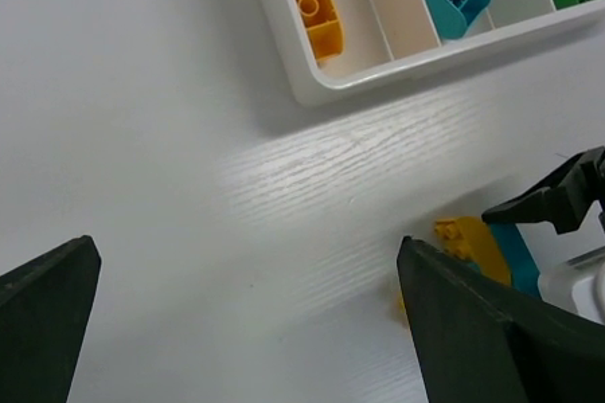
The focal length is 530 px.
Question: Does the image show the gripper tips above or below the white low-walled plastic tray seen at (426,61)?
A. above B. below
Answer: B

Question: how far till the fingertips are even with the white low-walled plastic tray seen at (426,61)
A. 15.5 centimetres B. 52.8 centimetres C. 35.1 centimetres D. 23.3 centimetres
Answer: A

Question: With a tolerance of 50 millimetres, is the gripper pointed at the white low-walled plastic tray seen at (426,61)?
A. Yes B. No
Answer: B

